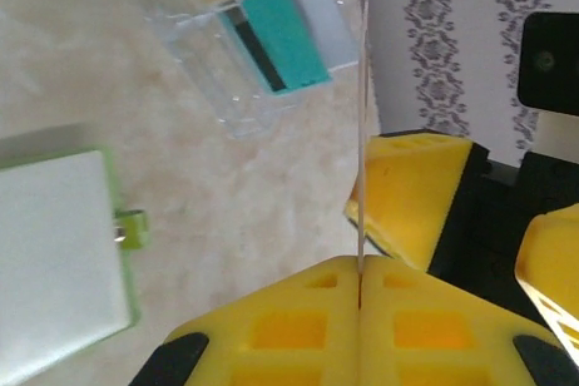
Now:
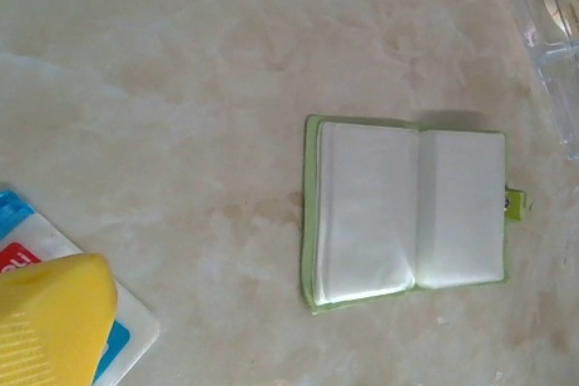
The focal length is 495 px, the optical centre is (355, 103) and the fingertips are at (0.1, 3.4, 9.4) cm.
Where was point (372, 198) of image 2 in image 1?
out of view
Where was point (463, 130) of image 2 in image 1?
[24, 164]
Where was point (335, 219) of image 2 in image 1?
out of view
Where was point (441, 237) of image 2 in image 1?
[10, 321]
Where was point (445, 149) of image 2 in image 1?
out of view
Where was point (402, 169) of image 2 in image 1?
out of view
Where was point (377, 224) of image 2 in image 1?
out of view
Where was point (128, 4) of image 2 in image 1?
out of view
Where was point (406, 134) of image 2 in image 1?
out of view
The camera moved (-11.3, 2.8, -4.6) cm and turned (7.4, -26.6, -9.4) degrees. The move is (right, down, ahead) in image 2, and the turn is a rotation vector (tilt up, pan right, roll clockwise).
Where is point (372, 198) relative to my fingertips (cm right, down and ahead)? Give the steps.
Match in image 1: out of view, so can't triangulate
Estimated depth ≈ 28.4 cm
Right of the camera = (x − centre x) × depth ÷ focal length = (372 − 355) × 28.4 ÷ 495 = 1.0 cm
Down from the camera = (y − centre y) × depth ÷ focal length = (198 − 103) × 28.4 ÷ 495 = 5.5 cm
Offset = (right, down, depth) − fingertips = (1.0, 5.5, 28.4) − (0.1, 3.4, 9.4) = (0.9, 2.1, 19.0) cm
Is that point where the fingertips would close? no
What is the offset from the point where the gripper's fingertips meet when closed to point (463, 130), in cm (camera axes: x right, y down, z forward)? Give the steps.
Match in image 1: (24, 164)
Lens distortion: small
Without the rotation = (24, 164) rotated by (-7.4, 26.6, 9.4) degrees = (280, 185)
Shift in x = 280 − 463 = -183 px
Pixels from centre = 280 − 355 = -75 px
Depth = (focal length × move right − pixels from centre × move ahead) ÷ shift = (495 × (-11.3) − (-75) × (-4.6)) ÷ (-183) = (-5593.5 − 345) ÷ (-183) = -5938.5 ÷ (-183) = 32.5 cm
Right of the camera = (x − centre x) × depth ÷ focal length = (463 − 355) × 32.5 ÷ 495 = 7.1 cm
Down from the camera = (y − centre y) × depth ÷ focal length = (130 − 103) × 32.5 ÷ 495 = 1.8 cm
Offset = (right, down, depth) − fingertips = (7.1, 1.8, 32.5) − (0.1, 3.4, 9.4) = (7.0, -1.6, 23.1) cm
Is that point where the fingertips would close? no
